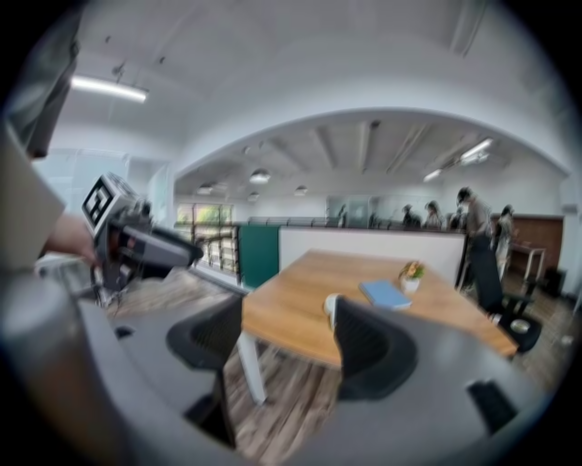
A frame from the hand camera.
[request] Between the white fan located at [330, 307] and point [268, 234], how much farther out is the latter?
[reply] 1.12m
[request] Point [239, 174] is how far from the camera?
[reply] 6.20m
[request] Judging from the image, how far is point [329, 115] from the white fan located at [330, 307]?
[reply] 1.66m
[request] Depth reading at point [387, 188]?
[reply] 5.66m
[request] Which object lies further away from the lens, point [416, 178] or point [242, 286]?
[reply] point [416, 178]
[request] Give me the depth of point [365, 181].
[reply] 6.08m
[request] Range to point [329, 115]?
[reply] 1.17m
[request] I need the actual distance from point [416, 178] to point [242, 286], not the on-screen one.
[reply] 7.81m
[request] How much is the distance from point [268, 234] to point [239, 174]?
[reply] 5.89m
